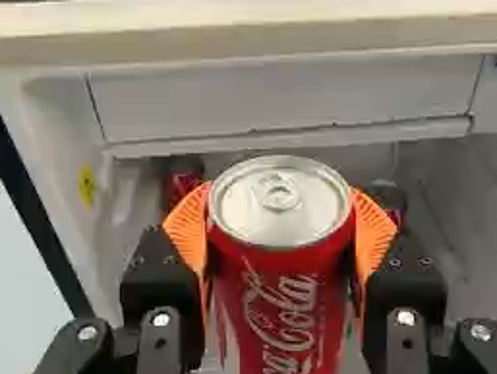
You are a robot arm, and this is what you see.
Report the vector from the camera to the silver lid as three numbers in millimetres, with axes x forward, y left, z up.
(173, 3, -24)
